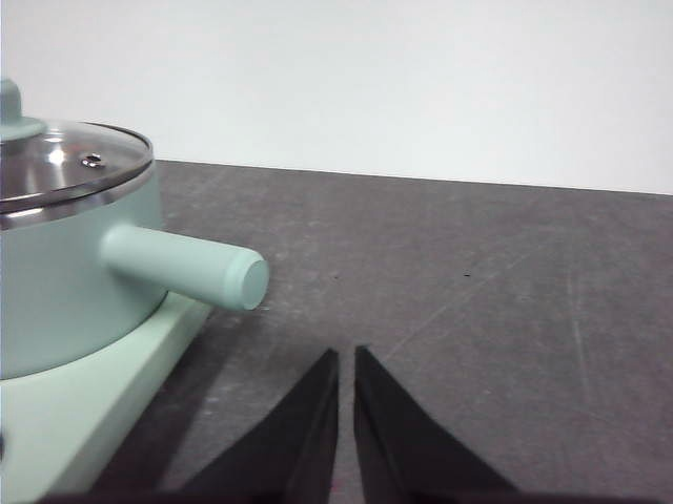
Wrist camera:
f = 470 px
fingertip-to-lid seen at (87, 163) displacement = 13.3 cm to the left; 2.5 cm up; 14.1 cm forward
